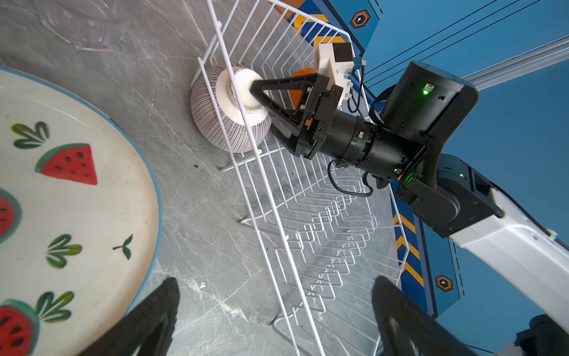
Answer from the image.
direction to move the small grey-striped white bowl near (215,123) to reach the watermelon plate near (77,200), left or right: left
the small grey-striped white bowl near (215,123) is the destination; in depth from the camera, the watermelon plate near (77,200) goes farther
the on-screen vertical direction for getting the small grey-striped white bowl near (215,123) to the watermelon plate near (77,200) is down
